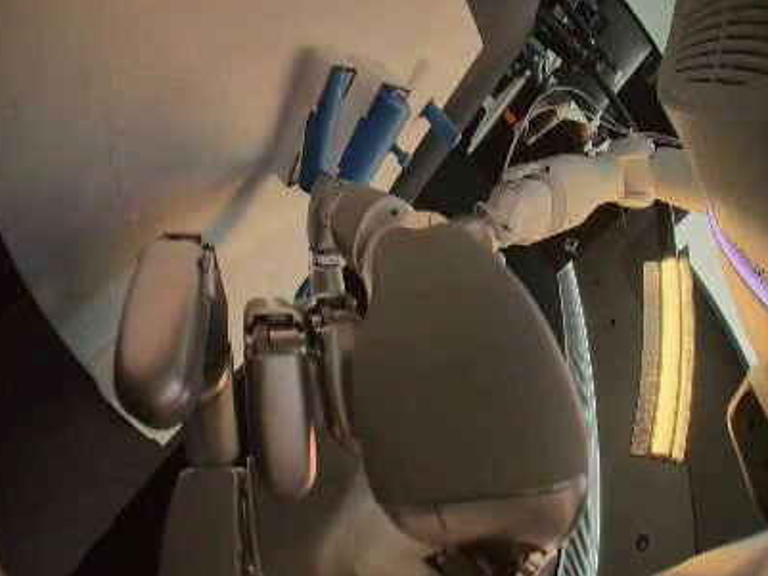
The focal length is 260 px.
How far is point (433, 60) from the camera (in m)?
0.188
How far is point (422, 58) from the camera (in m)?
0.171
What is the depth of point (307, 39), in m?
0.084
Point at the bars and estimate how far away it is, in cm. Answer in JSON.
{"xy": [357, 131], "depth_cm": 13.3}
